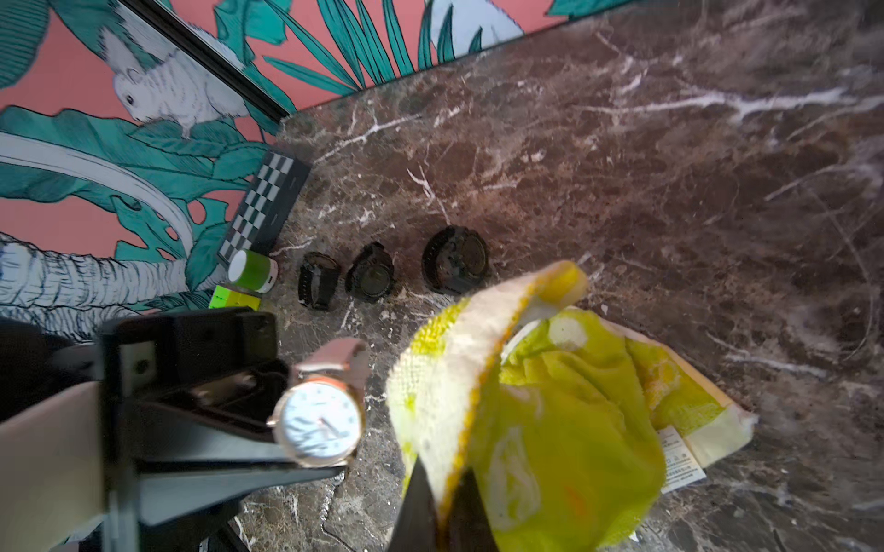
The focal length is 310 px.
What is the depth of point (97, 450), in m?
0.12
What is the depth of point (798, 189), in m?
0.23
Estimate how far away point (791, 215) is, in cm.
22.5
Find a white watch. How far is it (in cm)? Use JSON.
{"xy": [317, 420], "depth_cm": 10.7}
